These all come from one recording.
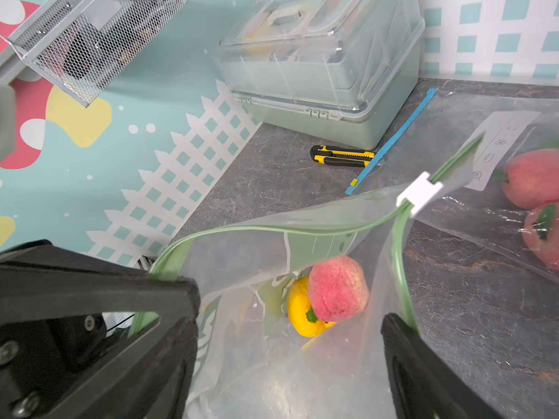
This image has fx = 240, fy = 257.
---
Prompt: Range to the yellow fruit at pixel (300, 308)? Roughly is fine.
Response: 308mm

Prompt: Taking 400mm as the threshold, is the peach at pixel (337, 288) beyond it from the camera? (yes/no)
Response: no

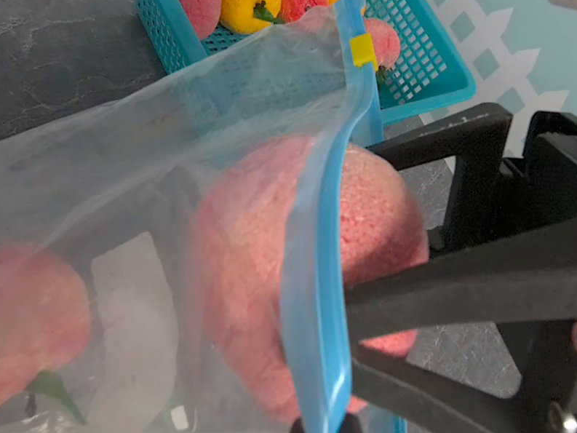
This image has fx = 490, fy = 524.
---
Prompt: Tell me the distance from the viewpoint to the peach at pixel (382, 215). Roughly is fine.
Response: 130mm

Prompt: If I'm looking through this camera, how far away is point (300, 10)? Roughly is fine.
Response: 546mm

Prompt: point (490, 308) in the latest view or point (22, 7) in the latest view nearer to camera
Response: point (490, 308) in the latest view

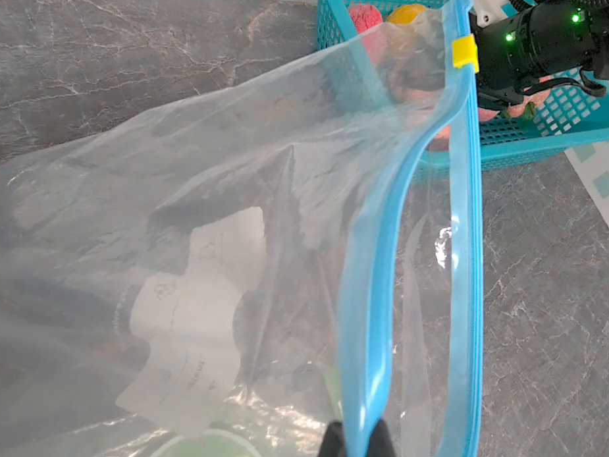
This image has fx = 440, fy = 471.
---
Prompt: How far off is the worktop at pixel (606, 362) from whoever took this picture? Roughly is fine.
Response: 453mm

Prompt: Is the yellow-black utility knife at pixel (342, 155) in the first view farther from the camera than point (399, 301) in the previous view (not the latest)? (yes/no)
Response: yes

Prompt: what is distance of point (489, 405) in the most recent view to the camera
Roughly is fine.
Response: 389mm

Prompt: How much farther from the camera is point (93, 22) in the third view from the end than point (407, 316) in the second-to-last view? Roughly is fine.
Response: 246mm

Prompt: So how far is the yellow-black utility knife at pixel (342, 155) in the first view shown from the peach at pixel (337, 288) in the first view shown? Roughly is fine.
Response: 295mm

